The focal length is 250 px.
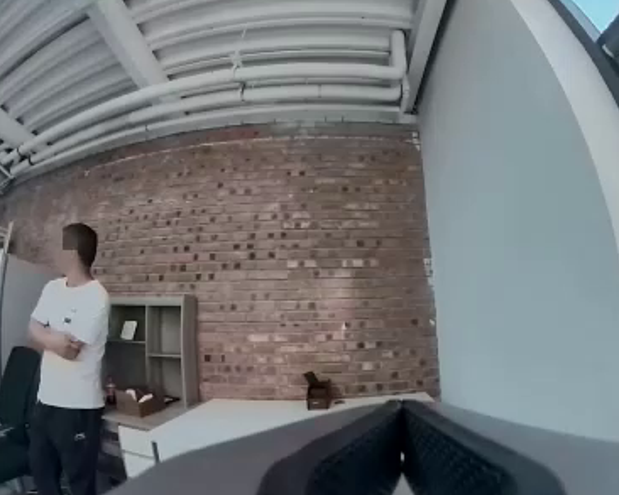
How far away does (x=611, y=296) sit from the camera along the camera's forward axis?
0.244 meters

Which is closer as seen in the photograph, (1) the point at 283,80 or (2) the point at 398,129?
(1) the point at 283,80

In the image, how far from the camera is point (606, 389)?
0.216m

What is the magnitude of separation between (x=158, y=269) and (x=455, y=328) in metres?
1.800

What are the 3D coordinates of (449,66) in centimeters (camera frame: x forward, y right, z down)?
(108.3, 65.4, -99.5)

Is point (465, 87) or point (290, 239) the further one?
point (290, 239)

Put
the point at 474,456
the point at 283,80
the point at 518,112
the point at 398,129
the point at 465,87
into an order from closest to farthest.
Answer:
the point at 474,456 < the point at 518,112 < the point at 465,87 < the point at 283,80 < the point at 398,129

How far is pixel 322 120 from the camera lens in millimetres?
1797

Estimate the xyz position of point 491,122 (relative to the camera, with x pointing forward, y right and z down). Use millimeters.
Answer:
(709, 600, -472)

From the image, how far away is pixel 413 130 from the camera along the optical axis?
1.664 m

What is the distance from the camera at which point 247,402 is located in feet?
4.217

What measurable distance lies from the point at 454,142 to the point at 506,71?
1.568ft

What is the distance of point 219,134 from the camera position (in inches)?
75.08

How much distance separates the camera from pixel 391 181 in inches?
61.66

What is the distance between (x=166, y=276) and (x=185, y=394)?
0.725 meters

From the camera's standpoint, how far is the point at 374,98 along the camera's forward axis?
4.836ft

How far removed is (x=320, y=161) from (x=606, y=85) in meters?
1.520

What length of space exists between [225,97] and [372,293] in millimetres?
1541

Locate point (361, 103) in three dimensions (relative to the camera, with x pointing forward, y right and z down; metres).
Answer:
(1.587, 0.289, -0.959)

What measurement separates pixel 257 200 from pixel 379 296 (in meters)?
0.959

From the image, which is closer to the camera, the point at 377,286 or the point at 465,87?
the point at 465,87

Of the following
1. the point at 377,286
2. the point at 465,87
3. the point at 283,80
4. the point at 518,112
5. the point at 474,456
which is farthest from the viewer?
the point at 283,80

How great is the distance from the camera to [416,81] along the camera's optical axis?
1477 mm
